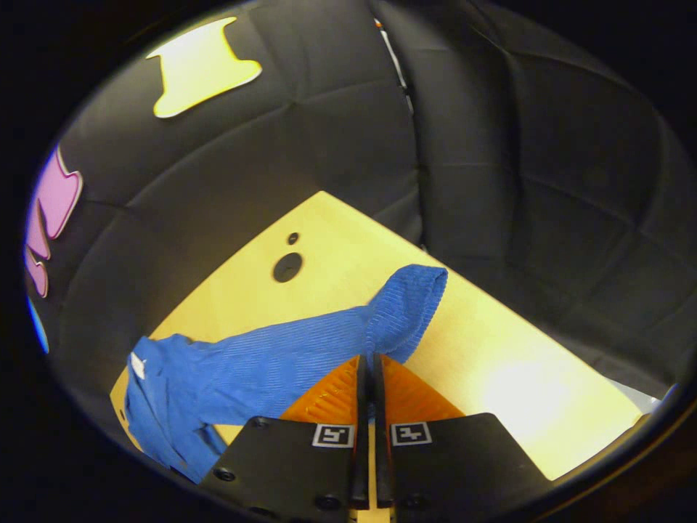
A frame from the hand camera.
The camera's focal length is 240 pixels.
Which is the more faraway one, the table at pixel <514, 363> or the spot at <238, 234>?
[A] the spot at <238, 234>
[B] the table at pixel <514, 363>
A
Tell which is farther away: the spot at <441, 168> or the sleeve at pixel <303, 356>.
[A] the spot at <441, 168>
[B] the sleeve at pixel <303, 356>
A
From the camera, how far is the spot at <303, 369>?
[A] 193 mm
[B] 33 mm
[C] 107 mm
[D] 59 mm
A
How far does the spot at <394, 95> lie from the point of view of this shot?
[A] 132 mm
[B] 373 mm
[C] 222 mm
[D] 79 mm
B
